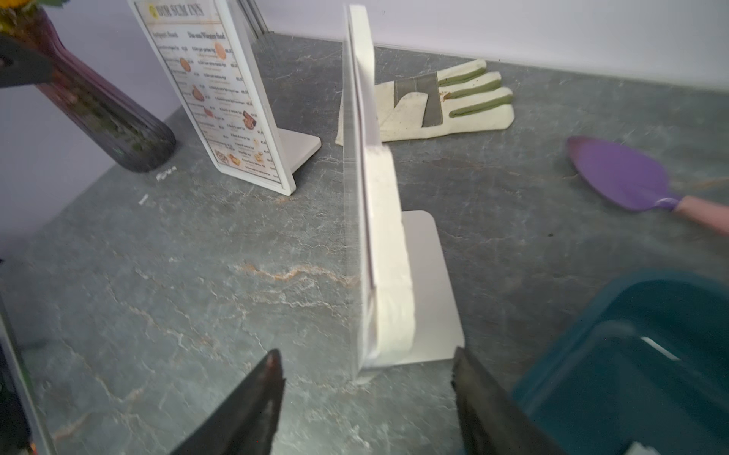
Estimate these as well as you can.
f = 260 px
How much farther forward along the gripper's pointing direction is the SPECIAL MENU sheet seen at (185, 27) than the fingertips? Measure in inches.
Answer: 10.1 inches
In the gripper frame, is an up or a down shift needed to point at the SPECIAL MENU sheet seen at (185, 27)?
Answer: up
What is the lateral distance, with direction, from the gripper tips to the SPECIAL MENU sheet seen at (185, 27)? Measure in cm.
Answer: left by 19.1 centimetres
